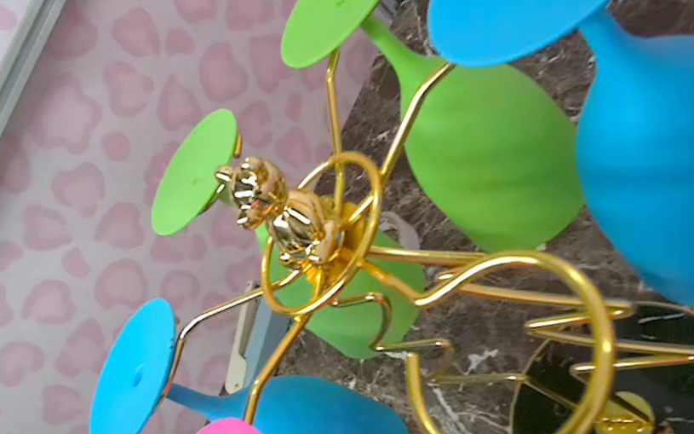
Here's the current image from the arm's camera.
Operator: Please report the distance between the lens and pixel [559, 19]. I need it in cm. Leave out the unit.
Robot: 16.6
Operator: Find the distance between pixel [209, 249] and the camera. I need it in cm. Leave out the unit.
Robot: 80.3
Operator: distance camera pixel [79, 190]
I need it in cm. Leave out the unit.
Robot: 68.9
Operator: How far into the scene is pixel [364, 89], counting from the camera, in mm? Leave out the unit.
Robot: 829
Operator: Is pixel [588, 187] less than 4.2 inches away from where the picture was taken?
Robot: no
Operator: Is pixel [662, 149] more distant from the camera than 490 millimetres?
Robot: no
